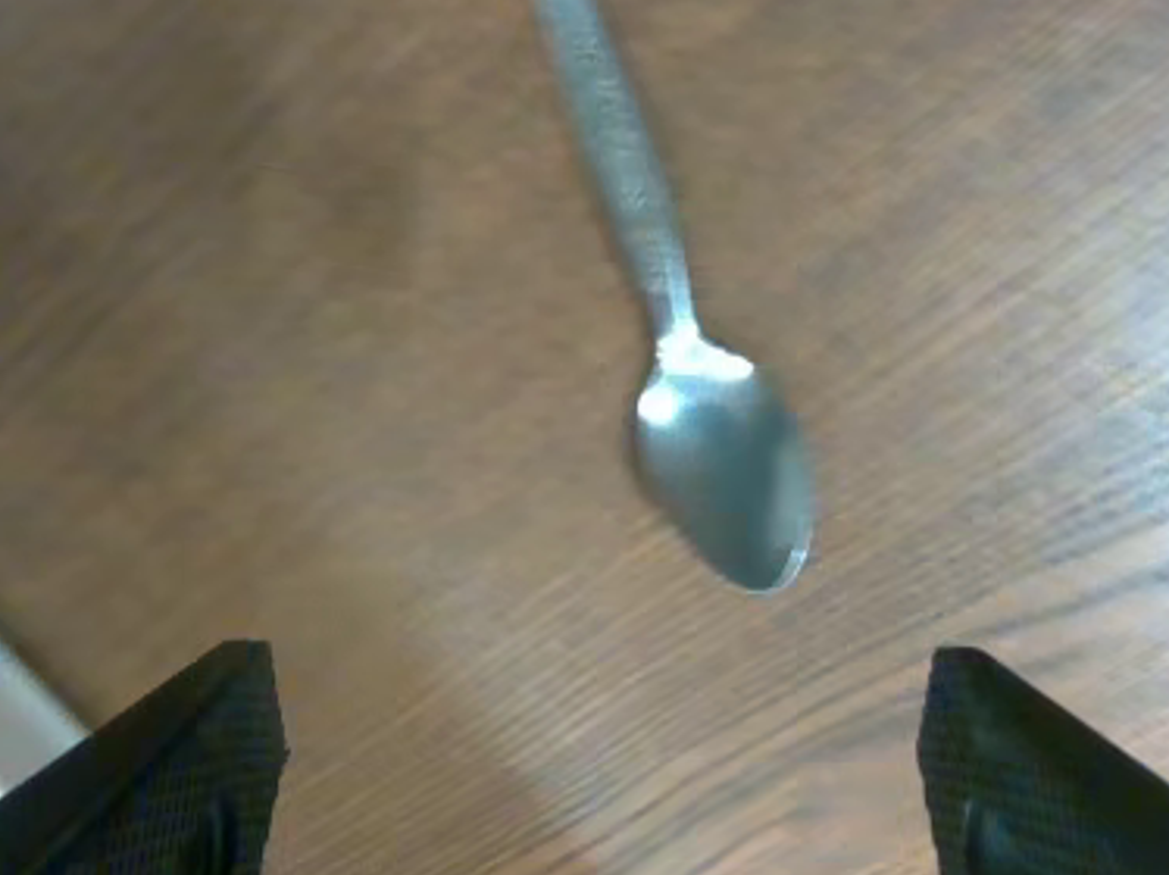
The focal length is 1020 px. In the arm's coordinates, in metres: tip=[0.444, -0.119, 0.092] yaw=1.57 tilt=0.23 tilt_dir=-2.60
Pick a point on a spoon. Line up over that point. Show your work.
Spoon: pixel (726, 470)
Going straight down, the gripper lands at: (655, 388)
Offset right in the image ≈ 0.014 m
Offset up in the image ≈ -0.015 m
Image right, in the arm's axes = (cos(yaw), sin(yaw)) = (cos(1.57), sin(1.57)) = (0.001, 1.000)
Image up, in the arm's axes = (-sin(yaw), cos(yaw)) = (-1.000, 0.001)
Move = offset right · image right + offset up · image up = 0.014 · (0.001, 1.000) + (-0.015) · (-1.000, 0.001) = (0.015, 0.014) m
Target = tip + move = (0.444, -0.119) + (0.015, 0.014) = (0.459, -0.105) m
Length of the move = √(0.015² + 0.014²) = 0.021 m
Lined up to begin with (within 0.02 m)? 0.021 ≥ 0.02, so no
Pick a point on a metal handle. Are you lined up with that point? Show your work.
Metal handle: pixel (614, 139)
Going straight down, the gripper lands at: (655, 388)
Offset right in the image ≈ -0.008 m
Offset up in the image ≈ 0.046 m
Image right, in the arm's axes = (cos(yaw), sin(yaw)) = (cos(1.57), sin(1.57)) = (0.001, 1.000)
Image up, in the arm's axes = (-sin(yaw), cos(yaw)) = (-1.000, 0.001)
Move = offset right · image right + offset up · image up = -0.008 · (0.001, 1.000) + 0.046 · (-1.000, 0.001) = (-0.046, -0.008) m
Target = tip + move = (0.444, -0.119) + (-0.046, -0.008) = (0.398, -0.127) m
Length of the move = √((-0.046)² + (-0.008)²) = 0.047 m
Lined up (within 0.02 m)? 0.047 ≥ 0.02, so no
